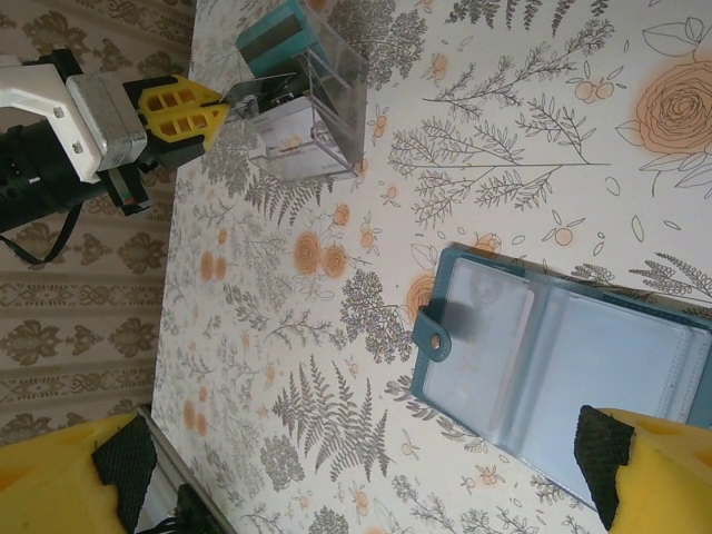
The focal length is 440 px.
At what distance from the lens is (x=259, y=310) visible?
0.457 meters

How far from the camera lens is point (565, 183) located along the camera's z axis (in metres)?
0.232

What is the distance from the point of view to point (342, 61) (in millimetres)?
338

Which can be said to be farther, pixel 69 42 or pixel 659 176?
pixel 69 42

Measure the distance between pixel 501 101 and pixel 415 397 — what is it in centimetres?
20.0

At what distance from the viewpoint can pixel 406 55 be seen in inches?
12.61

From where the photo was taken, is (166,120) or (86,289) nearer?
(166,120)

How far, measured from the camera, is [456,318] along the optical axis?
26.9 cm

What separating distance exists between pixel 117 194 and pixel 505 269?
0.251 meters

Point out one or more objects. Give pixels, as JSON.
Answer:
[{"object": "clear box", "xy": [323, 106]}]

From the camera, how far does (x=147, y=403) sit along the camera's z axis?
745mm

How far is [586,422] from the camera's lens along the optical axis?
9.0 cm

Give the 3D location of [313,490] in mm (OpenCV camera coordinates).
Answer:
(-40, 196, 378)

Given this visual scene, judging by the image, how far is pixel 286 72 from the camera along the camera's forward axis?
344 millimetres

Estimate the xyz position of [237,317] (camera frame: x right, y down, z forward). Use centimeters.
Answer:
(-13.8, 5.8, 49.1)

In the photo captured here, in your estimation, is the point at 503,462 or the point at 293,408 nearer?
the point at 503,462

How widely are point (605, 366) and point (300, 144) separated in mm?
265

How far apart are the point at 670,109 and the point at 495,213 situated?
9.7 centimetres
